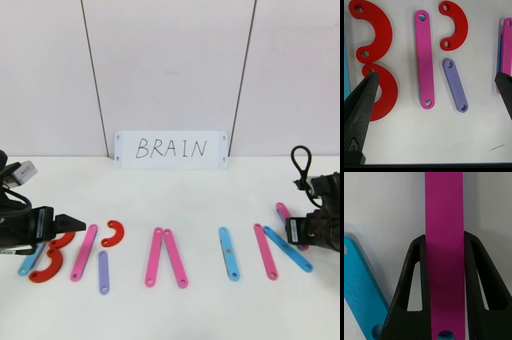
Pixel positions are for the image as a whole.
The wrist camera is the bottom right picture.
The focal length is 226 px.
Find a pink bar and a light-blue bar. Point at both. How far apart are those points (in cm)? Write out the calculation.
Pink bar: at (444, 227), depth ≈ 11.2 cm
Light-blue bar: at (355, 286), depth ≈ 12.2 cm
Gap across the image ≈ 5.7 cm
Depth gap = 12.2 − 11.2 = 1.0 cm
Straight-line distance = √(gap across the image² + depth gap²) = √(5.7² + 1.0²) = 5.8 cm
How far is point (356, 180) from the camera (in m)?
0.131
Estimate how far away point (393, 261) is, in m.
0.129
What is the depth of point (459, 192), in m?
0.110
